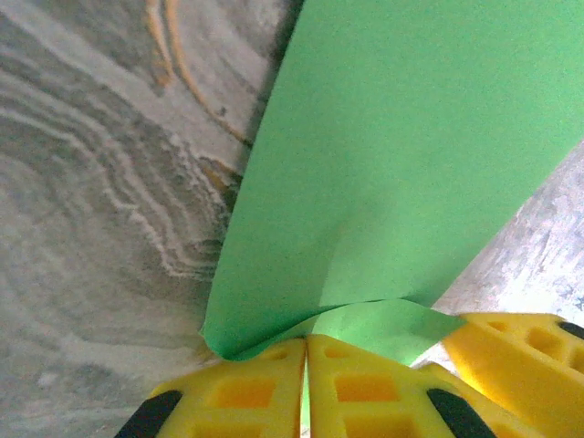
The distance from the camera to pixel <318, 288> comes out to 8 centimetres.
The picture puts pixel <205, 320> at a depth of 6 centimetres.
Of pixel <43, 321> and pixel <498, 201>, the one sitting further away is pixel <498, 201>.
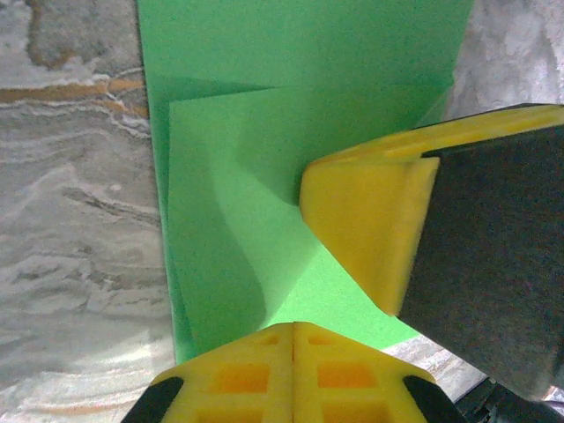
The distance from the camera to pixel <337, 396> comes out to 6 centimetres.
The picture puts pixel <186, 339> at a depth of 10 centimetres.
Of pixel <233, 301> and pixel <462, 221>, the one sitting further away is pixel <233, 301>.
